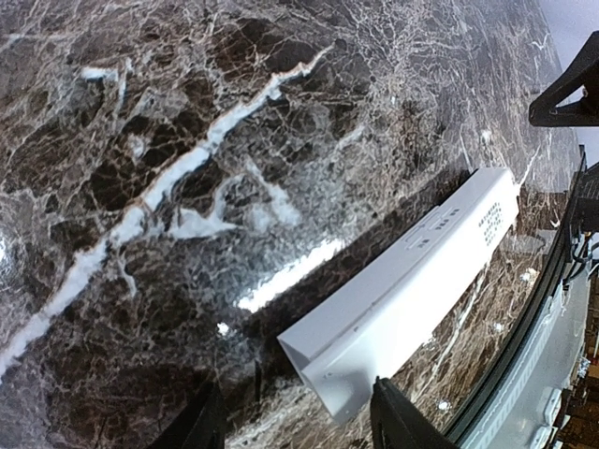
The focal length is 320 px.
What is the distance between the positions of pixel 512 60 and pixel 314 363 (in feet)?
1.019

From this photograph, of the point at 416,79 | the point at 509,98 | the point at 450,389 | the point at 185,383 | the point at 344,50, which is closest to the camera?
the point at 185,383

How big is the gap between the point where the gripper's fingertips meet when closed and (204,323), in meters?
0.038

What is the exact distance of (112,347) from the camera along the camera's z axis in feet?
0.262

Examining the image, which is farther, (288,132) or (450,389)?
(450,389)

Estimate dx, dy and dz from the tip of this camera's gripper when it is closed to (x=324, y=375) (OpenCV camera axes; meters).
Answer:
(0.007, -0.011, -0.007)

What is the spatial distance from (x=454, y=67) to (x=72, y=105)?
0.641 feet

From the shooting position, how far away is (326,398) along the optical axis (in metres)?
0.086

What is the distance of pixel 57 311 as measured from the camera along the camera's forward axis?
0.234 feet

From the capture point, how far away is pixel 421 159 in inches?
5.69

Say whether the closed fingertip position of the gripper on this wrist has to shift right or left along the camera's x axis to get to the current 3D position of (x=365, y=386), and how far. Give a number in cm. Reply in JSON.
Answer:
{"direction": "right", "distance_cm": 2.1}

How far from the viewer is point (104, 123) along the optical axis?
0.076 metres

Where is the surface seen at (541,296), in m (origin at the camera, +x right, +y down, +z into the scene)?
(0.276, 0.079, 0.274)

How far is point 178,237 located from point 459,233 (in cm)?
10.6

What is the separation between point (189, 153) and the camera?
0.090 metres

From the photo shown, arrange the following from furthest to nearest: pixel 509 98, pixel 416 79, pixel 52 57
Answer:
1. pixel 509 98
2. pixel 416 79
3. pixel 52 57

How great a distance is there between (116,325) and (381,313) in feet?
0.266

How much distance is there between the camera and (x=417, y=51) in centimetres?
14.3

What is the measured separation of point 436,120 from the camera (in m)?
0.151

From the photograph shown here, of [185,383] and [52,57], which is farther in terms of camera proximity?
[185,383]

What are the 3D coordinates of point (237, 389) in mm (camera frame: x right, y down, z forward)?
(-19, 57, 100)

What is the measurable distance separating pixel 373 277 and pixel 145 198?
0.083 m

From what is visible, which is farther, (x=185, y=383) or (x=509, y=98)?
(x=509, y=98)

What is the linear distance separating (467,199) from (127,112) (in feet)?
0.473

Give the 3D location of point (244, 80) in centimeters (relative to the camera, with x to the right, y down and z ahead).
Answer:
(-1.5, -4.7, 9.7)

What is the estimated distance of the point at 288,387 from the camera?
0.111 meters

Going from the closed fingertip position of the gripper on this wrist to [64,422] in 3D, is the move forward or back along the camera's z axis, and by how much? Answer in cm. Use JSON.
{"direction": "back", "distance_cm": 2.3}
